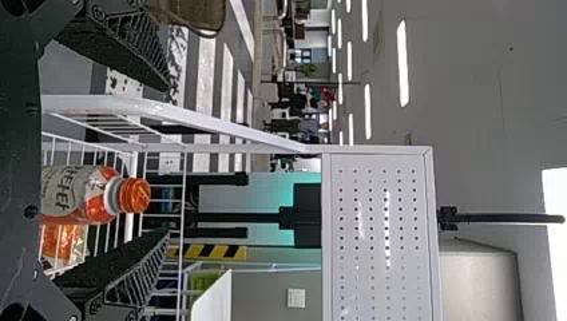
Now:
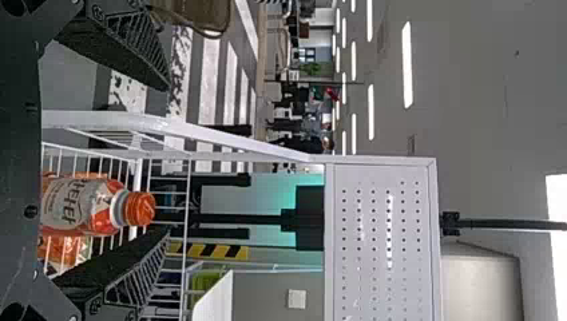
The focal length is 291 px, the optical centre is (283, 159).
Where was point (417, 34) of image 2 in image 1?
[413, 33]
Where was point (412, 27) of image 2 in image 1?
[407, 27]
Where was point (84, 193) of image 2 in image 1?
[78, 179]
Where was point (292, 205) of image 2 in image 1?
[290, 202]
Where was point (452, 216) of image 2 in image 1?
[450, 210]
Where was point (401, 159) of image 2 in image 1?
[397, 148]
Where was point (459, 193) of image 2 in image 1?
[456, 190]
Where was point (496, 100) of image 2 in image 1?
[491, 97]
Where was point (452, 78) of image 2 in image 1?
[448, 75]
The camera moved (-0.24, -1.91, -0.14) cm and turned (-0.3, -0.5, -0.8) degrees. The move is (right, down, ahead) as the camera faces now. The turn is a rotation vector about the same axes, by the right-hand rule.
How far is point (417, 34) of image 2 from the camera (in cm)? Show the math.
In image 1: (413, 33)
Lens distortion: small
Without the rotation = (413, 33) rotated by (0.3, 0.5, 0.8) degrees = (418, 33)
Disparity in x = 418 - 417 = 1 px, too small to triangulate
Depth ≈ 399.5 cm
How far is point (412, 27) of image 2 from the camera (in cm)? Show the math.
In image 1: (407, 27)
Lens distortion: small
Without the rotation = (407, 27) rotated by (0.3, 0.5, 0.8) degrees = (412, 26)
Disparity in y = 26 - 27 = -1 px, too small to triangulate
Depth ≈ 417.5 cm
